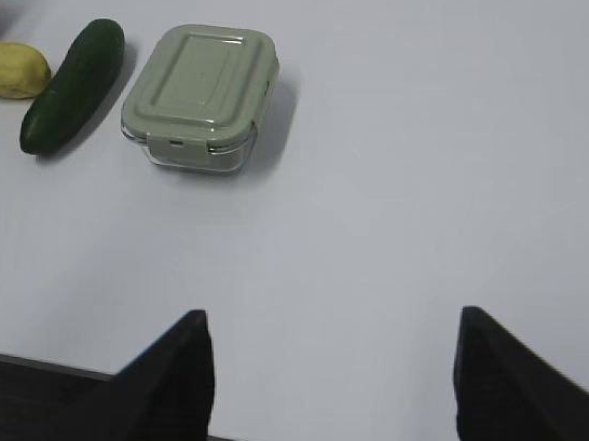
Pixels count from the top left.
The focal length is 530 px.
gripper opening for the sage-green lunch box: 10.4 centimetres
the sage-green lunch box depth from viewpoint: 41.0 centimetres
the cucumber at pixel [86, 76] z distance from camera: 46.3 centimetres
